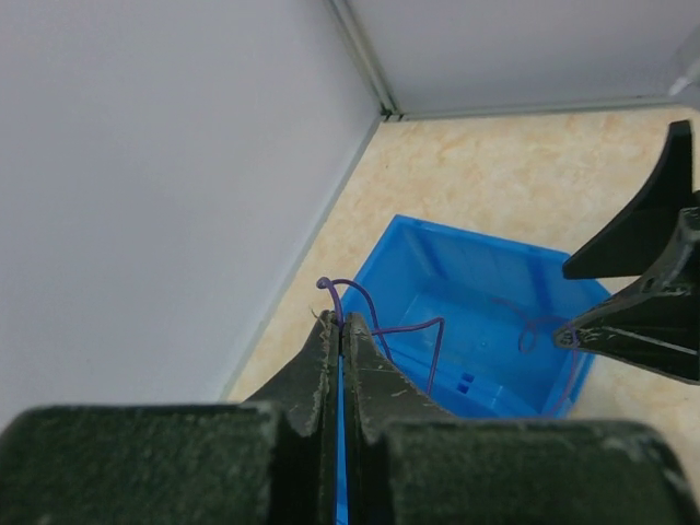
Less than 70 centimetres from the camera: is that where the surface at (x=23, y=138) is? yes
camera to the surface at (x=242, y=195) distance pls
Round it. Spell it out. sixty-nine centimetres
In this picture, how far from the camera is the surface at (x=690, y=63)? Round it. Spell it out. twenty-one centimetres
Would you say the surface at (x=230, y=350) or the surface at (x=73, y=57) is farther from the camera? the surface at (x=230, y=350)
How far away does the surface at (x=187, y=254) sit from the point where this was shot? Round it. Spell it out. sixty-three centimetres
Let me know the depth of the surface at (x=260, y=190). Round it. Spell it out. seventy-two centimetres
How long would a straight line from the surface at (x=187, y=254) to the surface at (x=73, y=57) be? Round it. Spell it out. twenty-six centimetres
